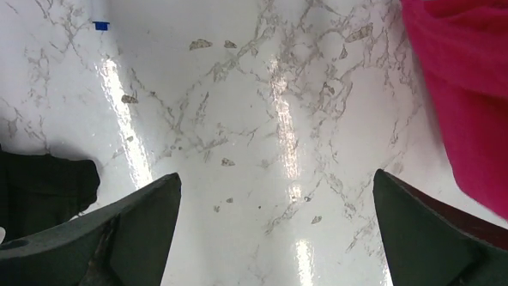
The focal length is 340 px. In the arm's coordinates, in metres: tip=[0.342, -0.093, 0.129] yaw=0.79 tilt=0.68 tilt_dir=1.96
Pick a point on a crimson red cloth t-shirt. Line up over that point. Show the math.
Crimson red cloth t-shirt: at (479, 39)
Going straight down, the gripper lands at: (231, 124)
Offset right in the image: about 0.201 m
Offset up in the image: about 0.063 m
Image right, in the arm's axes = (cos(yaw), sin(yaw)) = (cos(0.79), sin(0.79)) = (0.704, 0.710)
Image up, in the arm's axes = (-sin(yaw), cos(yaw)) = (-0.710, 0.704)
Move = offset right * image right + offset up * image up = 0.201 * (0.704, 0.710) + 0.063 * (-0.710, 0.704) = (0.097, 0.187) m
Target = tip + move = (0.342, -0.093) + (0.097, 0.187) = (0.439, 0.094) m
Distance to move = sqrt(0.097^2 + 0.187^2) = 0.211 m
Lined up to begin with (within 0.02 m)? 0.211 >= 0.02, so no
